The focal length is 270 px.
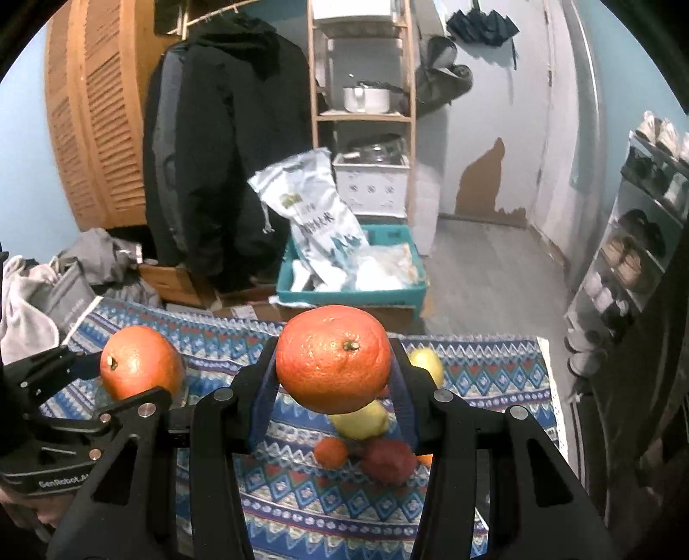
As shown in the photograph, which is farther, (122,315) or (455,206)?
(455,206)

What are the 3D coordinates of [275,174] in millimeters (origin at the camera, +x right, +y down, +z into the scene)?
(-134, -243, 575)

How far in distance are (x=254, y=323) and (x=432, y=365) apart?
32.4 centimetres

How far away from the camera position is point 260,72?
58.7 cm

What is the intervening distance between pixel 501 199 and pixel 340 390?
1.830 m

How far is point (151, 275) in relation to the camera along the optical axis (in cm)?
97.6

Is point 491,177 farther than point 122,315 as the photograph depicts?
Yes

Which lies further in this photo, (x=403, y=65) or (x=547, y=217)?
(x=547, y=217)

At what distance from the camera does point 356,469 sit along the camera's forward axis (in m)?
0.299

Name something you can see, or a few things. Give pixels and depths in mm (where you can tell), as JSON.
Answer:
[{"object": "teal box", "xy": [353, 280], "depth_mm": 638}, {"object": "wooden shelf", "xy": [364, 117], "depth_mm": 658}, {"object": "dark red fruit", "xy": [390, 461], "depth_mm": 258}, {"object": "shoe rack", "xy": [646, 224]}, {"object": "yellow fruit", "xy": [362, 420], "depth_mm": 310}]

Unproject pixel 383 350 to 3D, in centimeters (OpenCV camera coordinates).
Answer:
(1.8, 2.6, 9.4)

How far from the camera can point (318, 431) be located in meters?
0.350

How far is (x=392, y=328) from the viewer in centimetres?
66.8

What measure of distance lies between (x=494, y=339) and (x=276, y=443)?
404 millimetres

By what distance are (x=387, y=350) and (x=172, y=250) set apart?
2.748ft

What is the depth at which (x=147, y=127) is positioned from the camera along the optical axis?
1.784 ft

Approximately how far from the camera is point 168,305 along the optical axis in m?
1.070

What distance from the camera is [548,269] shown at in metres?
1.142
